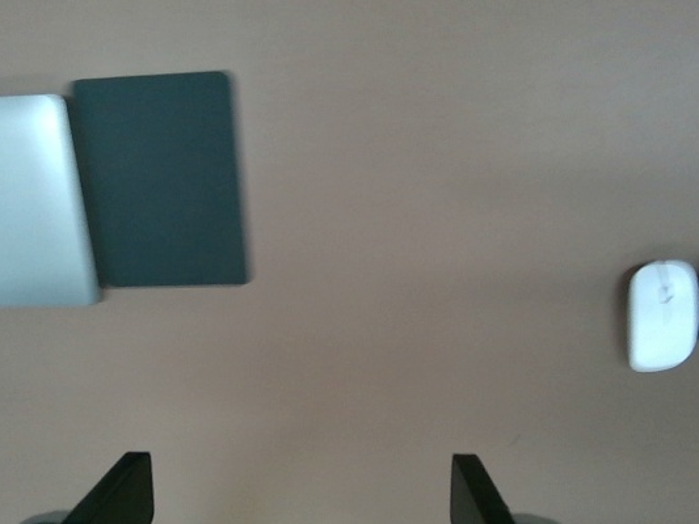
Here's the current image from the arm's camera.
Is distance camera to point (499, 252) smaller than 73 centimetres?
Yes
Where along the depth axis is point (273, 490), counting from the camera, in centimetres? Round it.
Roughly 58 centimetres.
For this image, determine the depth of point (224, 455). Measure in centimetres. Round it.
Roughly 57 centimetres.
